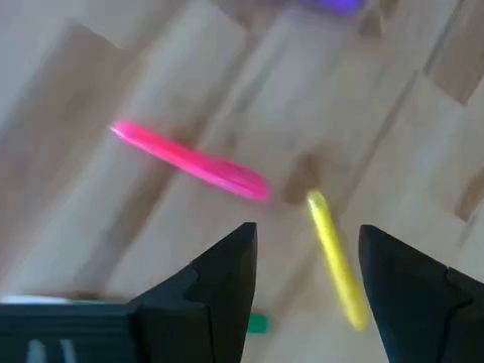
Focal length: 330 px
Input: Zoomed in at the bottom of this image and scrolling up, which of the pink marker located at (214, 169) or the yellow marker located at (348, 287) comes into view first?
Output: the yellow marker
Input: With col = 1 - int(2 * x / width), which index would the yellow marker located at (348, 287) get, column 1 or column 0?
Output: column 0
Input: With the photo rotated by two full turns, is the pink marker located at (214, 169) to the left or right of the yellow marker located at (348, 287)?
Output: left
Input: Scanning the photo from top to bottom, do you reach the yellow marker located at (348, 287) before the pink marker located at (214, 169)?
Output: no
